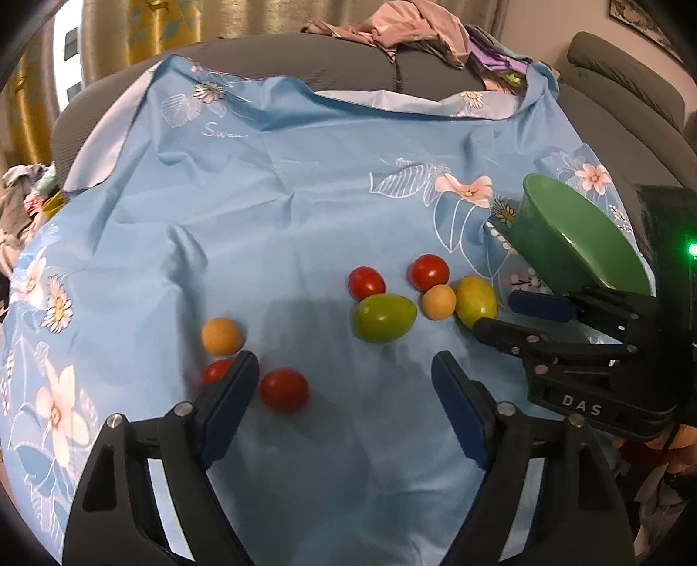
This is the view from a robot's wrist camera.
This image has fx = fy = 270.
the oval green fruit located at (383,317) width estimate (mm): 42
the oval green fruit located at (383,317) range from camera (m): 0.165
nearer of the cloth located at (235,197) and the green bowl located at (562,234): green bowl
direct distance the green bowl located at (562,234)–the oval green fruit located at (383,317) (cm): 16.5
